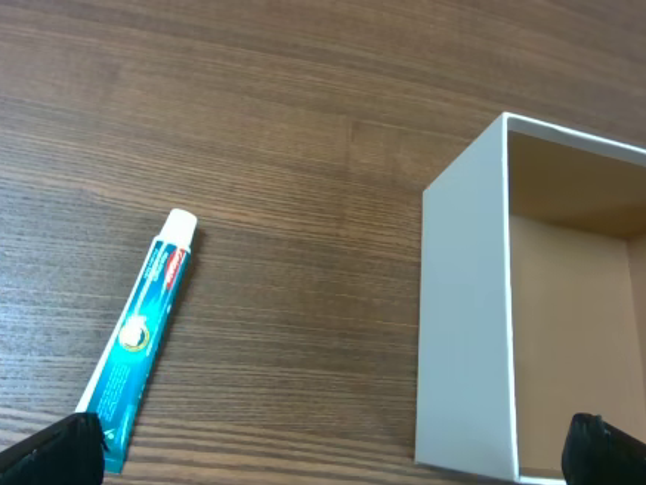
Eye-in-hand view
Fingertips: closer than 10cm to the toothpaste tube seen at [110, 398]? Answer yes or no. no
